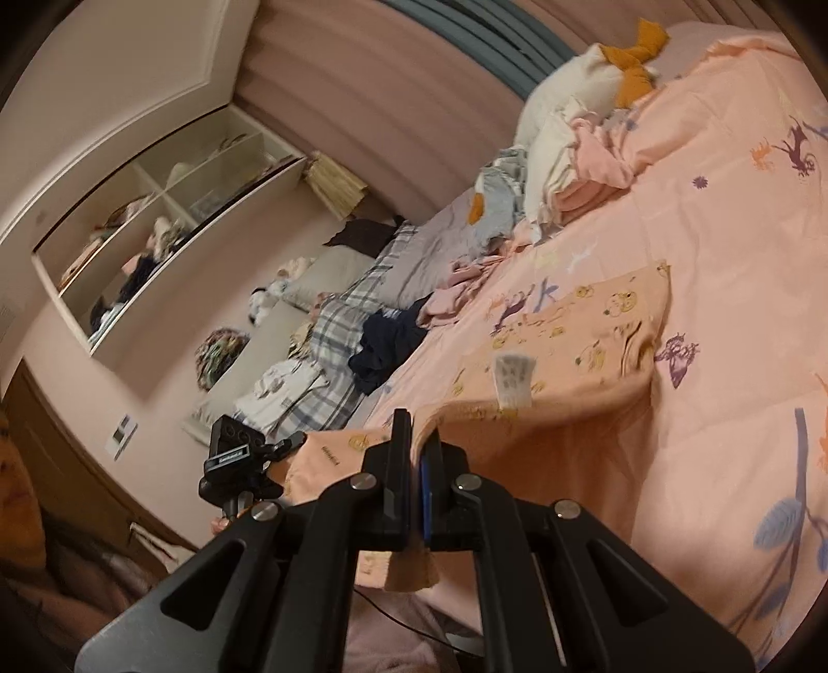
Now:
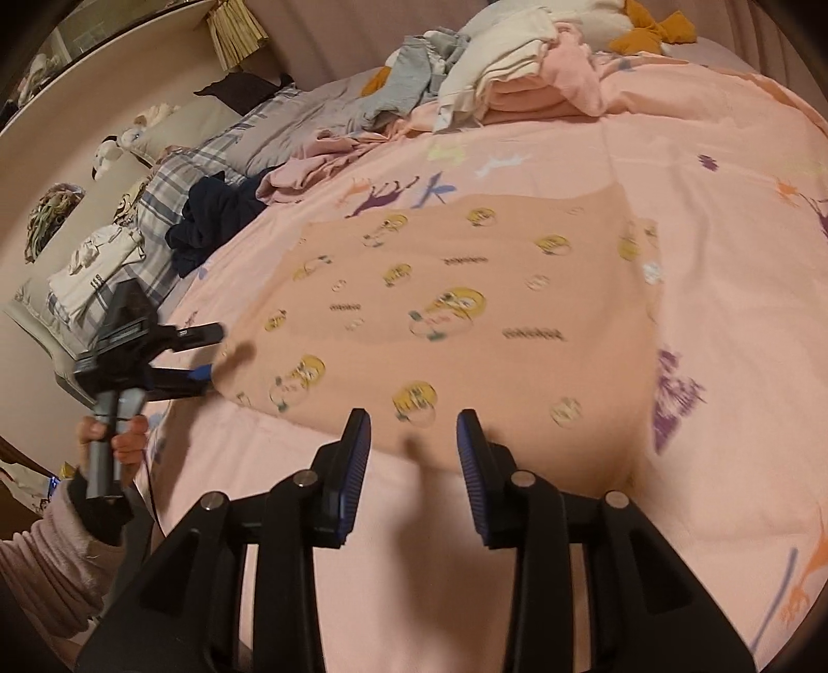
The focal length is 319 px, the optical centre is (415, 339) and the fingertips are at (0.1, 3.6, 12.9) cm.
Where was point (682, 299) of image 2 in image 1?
[684, 301]
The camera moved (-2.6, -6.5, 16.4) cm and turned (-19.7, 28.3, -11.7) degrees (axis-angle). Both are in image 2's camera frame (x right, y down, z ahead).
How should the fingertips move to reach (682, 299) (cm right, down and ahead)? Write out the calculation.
In image 1: (684, 301)
Lens distortion: too large to triangulate
Depth ≈ 14.8 cm
Right of the camera ≈ 16.9 cm
Down from the camera ≈ -2.5 cm
Offset = (right, down, depth) - fingertips = (16.9, -2.5, 14.8) - (0.1, 3.6, 12.9) = (16.8, -6.1, 1.9) cm
Between the fingers? no
